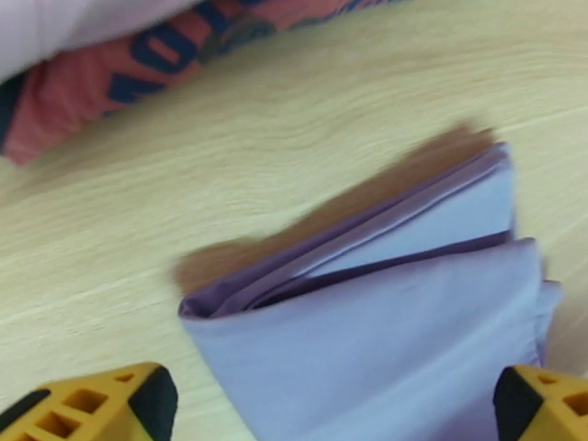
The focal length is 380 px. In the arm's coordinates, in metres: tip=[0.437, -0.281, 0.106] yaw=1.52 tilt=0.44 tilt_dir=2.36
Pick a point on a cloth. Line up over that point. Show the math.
Cloth: pixel (360, 347)
Spot straight below the gripper: (280, 289)
Offset right in the picture ≈ 0.038 m
Offset up in the picture ≈ -0.035 m
Picture right, in the arm's axes = (cos(yaw), sin(yaw)) = (cos(1.52), sin(1.52)) = (0.051, 0.999)
Picture up, in the arm's axes = (-sin(yaw), cos(yaw)) = (-0.999, 0.051)
Move = offset right × picture right + offset up × picture up = 0.038 × (0.051, 0.999) + (-0.035) × (-0.999, 0.051) = (0.037, 0.036) m
Target = tip + move = (0.437, -0.281) + (0.037, 0.036) = (0.474, -0.245) m
Distance to move = √(0.037² + 0.036²) = 0.052 m
Already lined up (within 0.02 m)? 0.052 ≥ 0.02, so no
